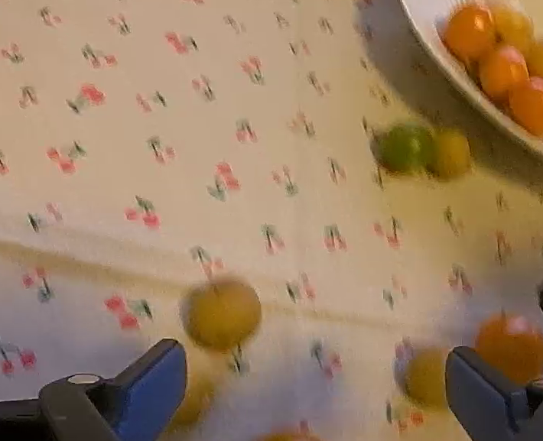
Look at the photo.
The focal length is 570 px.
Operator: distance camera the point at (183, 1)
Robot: 31.4 centimeters
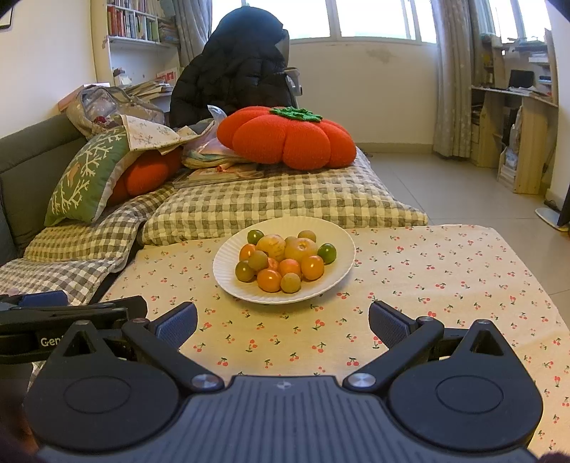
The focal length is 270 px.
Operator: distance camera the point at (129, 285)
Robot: 44.0 centimeters
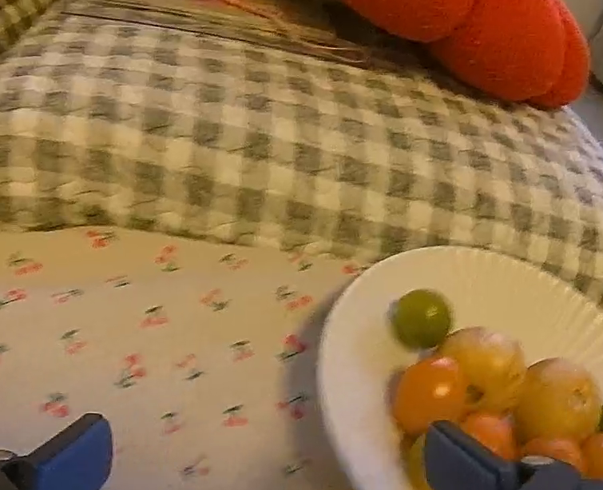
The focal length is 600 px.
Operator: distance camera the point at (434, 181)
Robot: 37.3 centimeters
